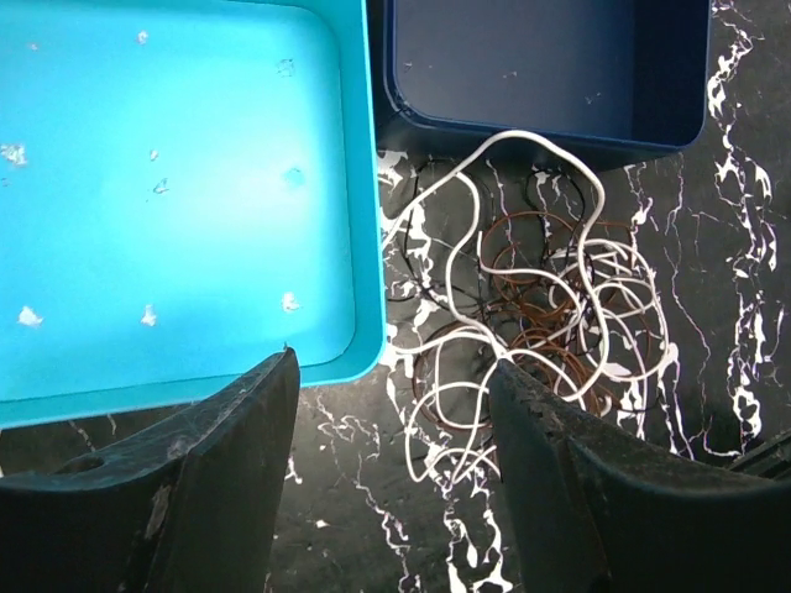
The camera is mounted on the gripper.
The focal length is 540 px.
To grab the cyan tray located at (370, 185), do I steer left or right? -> Left.
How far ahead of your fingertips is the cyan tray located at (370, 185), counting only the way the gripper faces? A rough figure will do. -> 0.11 m.
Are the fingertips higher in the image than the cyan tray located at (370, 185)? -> No.
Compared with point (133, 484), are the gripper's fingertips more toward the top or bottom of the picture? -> Top.
